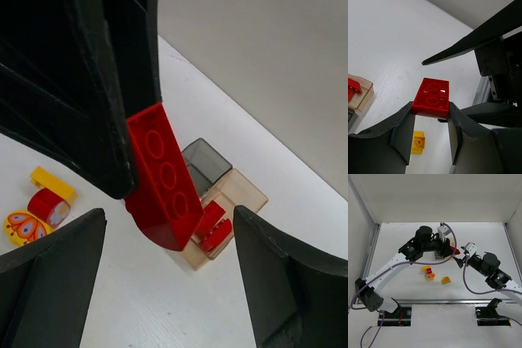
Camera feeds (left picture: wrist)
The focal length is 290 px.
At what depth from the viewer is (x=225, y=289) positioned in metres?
0.428

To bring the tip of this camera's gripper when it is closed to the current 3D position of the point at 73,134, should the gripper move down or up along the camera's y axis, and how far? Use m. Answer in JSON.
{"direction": "up", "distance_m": 0.035}

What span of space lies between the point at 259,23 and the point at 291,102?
6.97 inches

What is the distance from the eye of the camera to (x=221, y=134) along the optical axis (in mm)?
629

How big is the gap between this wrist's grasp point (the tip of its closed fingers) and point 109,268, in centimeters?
29.1

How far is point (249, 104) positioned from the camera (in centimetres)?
68.6

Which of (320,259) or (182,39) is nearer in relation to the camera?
(320,259)

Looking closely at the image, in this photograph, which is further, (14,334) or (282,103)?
(282,103)

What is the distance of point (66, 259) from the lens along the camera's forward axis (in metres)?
0.099

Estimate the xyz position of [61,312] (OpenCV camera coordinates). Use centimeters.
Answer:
(-3.7, 4.6, 9.5)

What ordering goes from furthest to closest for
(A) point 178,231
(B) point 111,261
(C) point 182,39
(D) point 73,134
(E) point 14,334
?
(C) point 182,39 > (B) point 111,261 > (A) point 178,231 > (D) point 73,134 > (E) point 14,334

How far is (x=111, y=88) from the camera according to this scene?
100 mm

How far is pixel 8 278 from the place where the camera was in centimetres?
6.7

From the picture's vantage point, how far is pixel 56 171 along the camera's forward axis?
1.533 ft

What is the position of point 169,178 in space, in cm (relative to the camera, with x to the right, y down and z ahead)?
(-0.2, 0.2, 13.6)

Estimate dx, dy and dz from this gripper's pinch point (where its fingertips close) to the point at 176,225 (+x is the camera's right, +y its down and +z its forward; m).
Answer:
(0.003, 0.003, -0.018)

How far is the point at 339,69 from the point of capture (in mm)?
517

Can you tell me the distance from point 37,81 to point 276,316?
108mm

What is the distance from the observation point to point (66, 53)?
0.094 meters

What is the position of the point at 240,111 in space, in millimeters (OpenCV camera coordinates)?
(161, -150, 693)

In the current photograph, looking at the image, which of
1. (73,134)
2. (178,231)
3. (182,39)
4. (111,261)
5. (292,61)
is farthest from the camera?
(182,39)

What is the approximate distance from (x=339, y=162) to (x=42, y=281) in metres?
0.638

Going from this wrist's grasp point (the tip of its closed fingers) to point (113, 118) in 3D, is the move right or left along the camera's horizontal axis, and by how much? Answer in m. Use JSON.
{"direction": "left", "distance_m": 0.019}

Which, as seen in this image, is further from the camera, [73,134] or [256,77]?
[256,77]

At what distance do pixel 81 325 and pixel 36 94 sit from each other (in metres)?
0.090

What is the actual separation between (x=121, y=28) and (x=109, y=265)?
34.5 cm

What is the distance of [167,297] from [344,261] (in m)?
0.360
